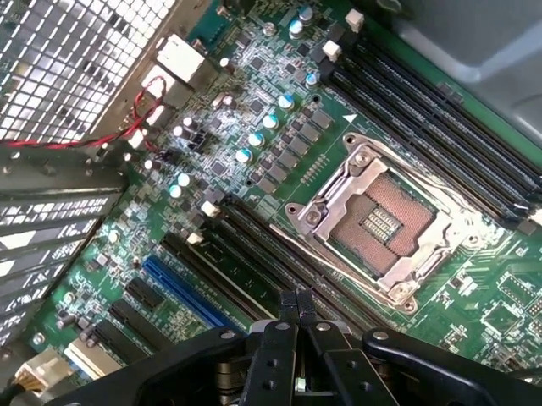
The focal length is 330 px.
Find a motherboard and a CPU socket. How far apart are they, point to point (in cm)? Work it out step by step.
Motherboard: pixel (330, 168), depth ≈ 20.5 cm
CPU socket: pixel (383, 222), depth ≈ 20.3 cm
Difference across the image ≈ 4.5 cm
Depth difference = 20.5 - 20.3 = 0.2 cm
Straight-line distance = sqrt(difference across the image^2 + depth difference^2) = sqrt(4.5^2 + 0.2^2) = 4.5 cm
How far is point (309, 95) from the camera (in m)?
0.20
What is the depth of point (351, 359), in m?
0.09
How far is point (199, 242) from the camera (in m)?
0.20
